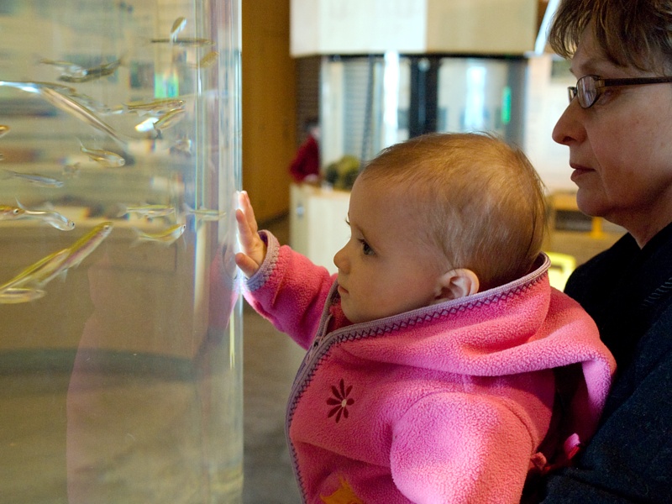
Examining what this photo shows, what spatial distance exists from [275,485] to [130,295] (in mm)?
584

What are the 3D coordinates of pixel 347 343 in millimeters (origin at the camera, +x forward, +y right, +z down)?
(753, 12, 97)

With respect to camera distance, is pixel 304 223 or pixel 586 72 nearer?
pixel 586 72

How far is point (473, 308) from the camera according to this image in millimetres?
710

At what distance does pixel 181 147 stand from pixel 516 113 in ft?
8.23

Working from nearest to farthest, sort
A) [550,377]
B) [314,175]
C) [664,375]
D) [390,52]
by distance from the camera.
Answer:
[664,375] < [550,377] < [390,52] < [314,175]

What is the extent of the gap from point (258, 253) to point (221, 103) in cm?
19

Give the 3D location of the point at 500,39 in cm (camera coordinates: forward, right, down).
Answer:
(282, 65, -84)

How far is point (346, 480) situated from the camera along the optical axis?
74 centimetres

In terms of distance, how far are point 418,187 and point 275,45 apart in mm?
5104

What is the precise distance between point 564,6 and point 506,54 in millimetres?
2179

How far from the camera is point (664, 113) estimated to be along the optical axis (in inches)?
28.7

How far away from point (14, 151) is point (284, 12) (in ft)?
17.3

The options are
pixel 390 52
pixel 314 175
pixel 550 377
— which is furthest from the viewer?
pixel 314 175

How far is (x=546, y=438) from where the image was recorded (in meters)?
0.75

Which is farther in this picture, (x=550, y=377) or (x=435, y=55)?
(x=435, y=55)

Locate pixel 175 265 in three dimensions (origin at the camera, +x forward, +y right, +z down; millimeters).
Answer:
(852, -192, 17)

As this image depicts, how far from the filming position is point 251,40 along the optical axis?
514cm

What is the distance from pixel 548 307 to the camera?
768 mm

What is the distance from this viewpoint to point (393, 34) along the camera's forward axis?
2750 mm

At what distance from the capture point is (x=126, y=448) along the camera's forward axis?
0.85 metres

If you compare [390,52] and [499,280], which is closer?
[499,280]

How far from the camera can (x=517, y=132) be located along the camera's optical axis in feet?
10.3
